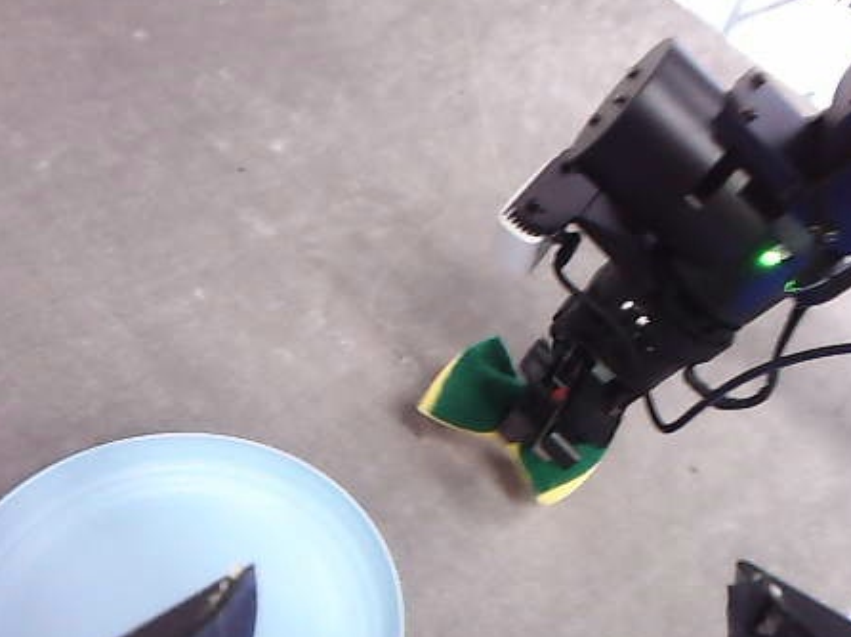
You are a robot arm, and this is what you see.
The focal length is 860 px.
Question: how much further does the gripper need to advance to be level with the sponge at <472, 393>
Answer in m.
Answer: 0.357m ahead.

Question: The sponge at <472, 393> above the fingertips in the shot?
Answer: Yes.

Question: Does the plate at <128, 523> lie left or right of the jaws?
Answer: Left, judging by the image.

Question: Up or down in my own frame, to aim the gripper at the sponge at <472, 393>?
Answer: You'd move down.

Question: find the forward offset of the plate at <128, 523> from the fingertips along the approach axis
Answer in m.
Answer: Estimated 0.268m.

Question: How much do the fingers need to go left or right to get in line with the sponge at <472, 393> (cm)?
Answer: 1.2cm left or so.

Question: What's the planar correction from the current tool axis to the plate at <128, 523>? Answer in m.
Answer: It's 0.180m left and 0.126m down in the gripper's frame.

